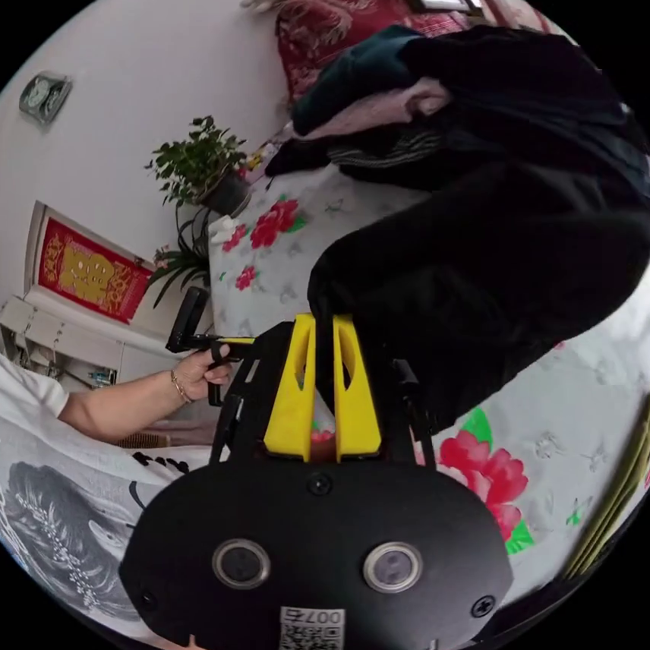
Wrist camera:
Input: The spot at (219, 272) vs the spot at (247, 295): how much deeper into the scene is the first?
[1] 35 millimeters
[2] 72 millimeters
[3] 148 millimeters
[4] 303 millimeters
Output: 3
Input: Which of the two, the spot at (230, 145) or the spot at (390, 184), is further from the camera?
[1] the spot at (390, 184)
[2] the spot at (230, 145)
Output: 2
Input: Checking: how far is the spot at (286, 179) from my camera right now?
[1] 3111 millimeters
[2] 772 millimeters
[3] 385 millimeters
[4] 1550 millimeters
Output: 2
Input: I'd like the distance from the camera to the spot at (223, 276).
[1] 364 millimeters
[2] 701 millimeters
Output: 2
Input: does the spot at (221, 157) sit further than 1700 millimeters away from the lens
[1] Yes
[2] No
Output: 2
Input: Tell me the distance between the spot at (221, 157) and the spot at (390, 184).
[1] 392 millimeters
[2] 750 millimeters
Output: 2
